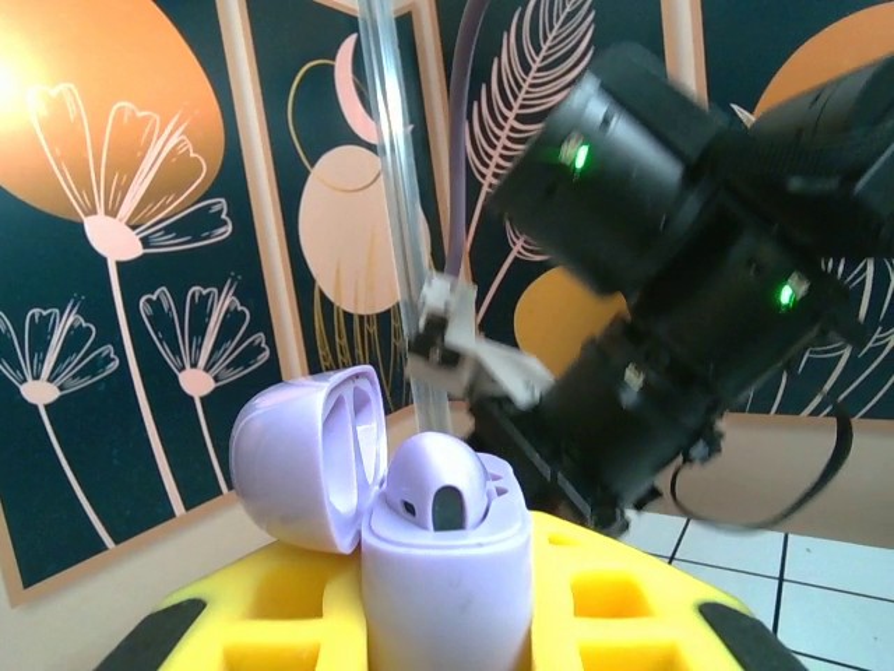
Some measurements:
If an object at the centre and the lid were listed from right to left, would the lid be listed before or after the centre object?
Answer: After.
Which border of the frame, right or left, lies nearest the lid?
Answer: Left.
